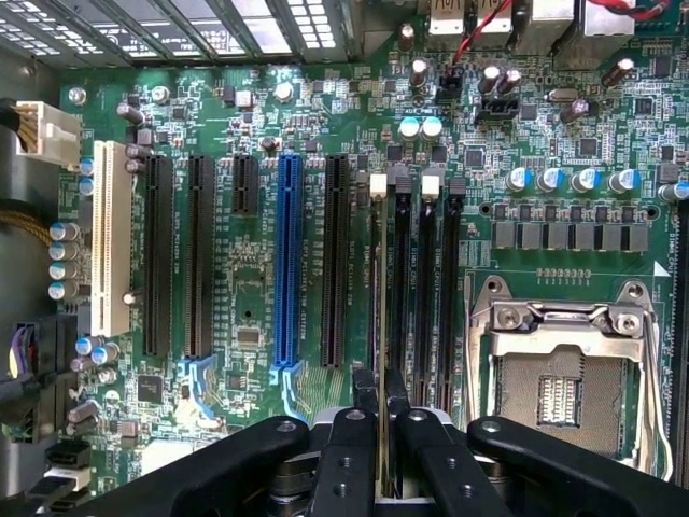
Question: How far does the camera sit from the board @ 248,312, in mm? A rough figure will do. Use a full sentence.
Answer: Along the camera's viewing axis, the board @ 248,312 is 191 millimeters out.

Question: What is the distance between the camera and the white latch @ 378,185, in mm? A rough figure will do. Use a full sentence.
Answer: Along the camera's viewing axis, the white latch @ 378,185 is 166 millimeters out.

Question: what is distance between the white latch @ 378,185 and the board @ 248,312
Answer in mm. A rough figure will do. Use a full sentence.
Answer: The board @ 248,312 lies at a distance from the white latch @ 378,185 of about 81 millimeters.

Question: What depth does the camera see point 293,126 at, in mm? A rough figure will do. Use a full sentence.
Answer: The camera is separated from point 293,126 by 188 millimeters.

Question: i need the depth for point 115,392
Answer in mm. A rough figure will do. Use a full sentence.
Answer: The range from the camera to point 115,392 is 200 millimeters.

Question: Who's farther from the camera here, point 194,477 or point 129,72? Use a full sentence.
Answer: Ranking point 194,477 and point 129,72 by depth, the farther comes out as point 129,72.

